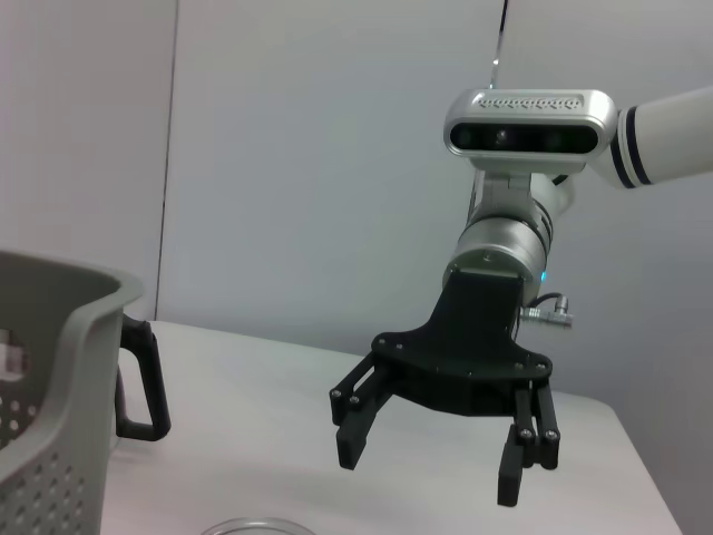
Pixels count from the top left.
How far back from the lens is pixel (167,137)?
About 34.6 inches.

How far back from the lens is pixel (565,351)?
About 34.6 inches.

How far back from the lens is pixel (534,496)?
About 21.9 inches.

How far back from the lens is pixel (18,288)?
About 12.7 inches.

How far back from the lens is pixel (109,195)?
About 30.2 inches.

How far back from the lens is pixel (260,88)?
About 33.7 inches.

